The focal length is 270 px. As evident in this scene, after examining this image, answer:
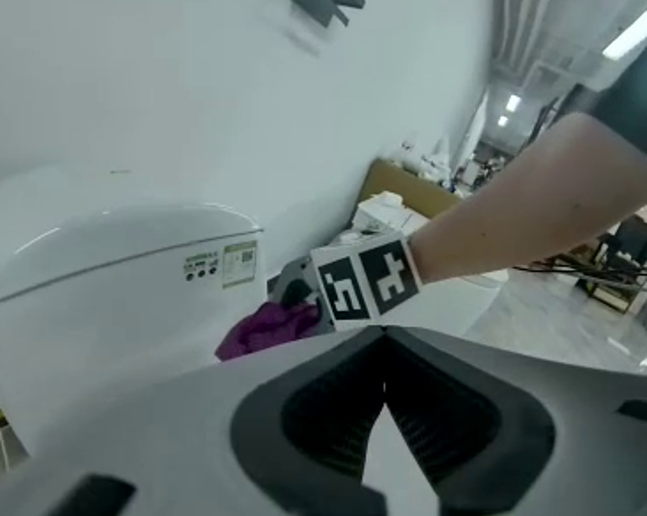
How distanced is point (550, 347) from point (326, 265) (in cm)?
201.2

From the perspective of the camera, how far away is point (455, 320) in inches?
39.87

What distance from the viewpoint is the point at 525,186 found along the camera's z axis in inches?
6.54

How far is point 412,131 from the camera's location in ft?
5.082

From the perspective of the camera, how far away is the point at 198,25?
0.363 meters

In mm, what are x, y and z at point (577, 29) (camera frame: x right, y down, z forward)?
(2514, -2238, 1280)

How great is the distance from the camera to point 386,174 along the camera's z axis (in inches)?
50.64

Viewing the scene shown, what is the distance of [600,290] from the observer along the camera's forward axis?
2379mm

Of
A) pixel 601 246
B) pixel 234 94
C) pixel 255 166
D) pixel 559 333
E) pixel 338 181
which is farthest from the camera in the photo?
pixel 601 246

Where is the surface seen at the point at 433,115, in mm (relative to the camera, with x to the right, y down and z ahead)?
(839, -1097, 1750)

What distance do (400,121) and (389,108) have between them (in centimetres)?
20.5

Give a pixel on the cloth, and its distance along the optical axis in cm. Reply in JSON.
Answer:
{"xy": [264, 326], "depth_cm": 31.3}

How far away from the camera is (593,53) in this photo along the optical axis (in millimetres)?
1405

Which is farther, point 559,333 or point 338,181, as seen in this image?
point 559,333

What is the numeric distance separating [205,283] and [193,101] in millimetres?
366

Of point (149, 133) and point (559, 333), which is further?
point (559, 333)

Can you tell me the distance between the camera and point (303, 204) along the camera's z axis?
101.4 cm

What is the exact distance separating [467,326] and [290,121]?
1.039m
